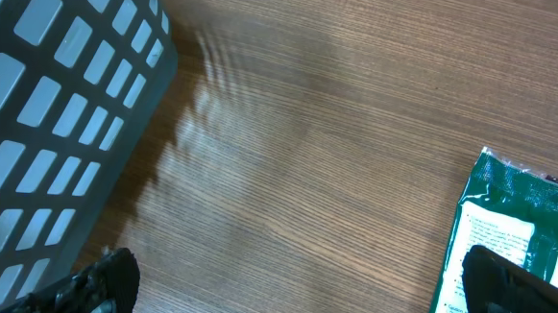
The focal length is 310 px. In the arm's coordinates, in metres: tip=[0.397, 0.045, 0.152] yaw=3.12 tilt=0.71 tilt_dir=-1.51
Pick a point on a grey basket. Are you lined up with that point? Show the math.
Grey basket: at (85, 54)
Going straight down, the gripper lands at: (313, 247)
Error right in the picture ≈ -0.131 m
Error up in the picture ≈ 0.110 m
Picture right, in the arm's axes = (cos(yaw), sin(yaw)) = (cos(3.12), sin(3.12)) = (-1.000, 0.022)
Picture up, in the arm's axes = (-sin(yaw), cos(yaw)) = (-0.022, -1.000)
Move = error right × picture right + error up × picture up = -0.131 × (-1.000, 0.022) + 0.110 × (-0.022, -1.000) = (0.129, -0.113) m
Goal = tip + move = (0.397, 0.045) + (0.129, -0.113) = (0.526, -0.068) m
Distance to move = √(0.129² + (-0.113)²) = 0.171 m
Lined up (within 0.02 m)? 0.171 ≥ 0.02, so no
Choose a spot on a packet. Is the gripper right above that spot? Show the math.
Packet: at (529, 215)
Going straight down, the gripper lands at: (313, 247)
Error right in the picture ≈ 0.164 m
Error up in the picture ≈ 0.026 m
Picture right, in the arm's axes = (cos(yaw), sin(yaw)) = (cos(3.12), sin(3.12)) = (-1.000, 0.022)
Picture up, in the arm's axes = (-sin(yaw), cos(yaw)) = (-0.022, -1.000)
Move = error right × picture right + error up × picture up = 0.164 × (-1.000, 0.022) + 0.026 × (-0.022, -1.000) = (-0.165, -0.022) m
Goal = tip + move = (0.397, 0.045) + (-0.165, -0.022) = (0.232, 0.023) m
Distance to move = √((-0.165)² + (-0.022)²) = 0.166 m
Lined up (within 0.02 m)? 0.166 ≥ 0.02, so no
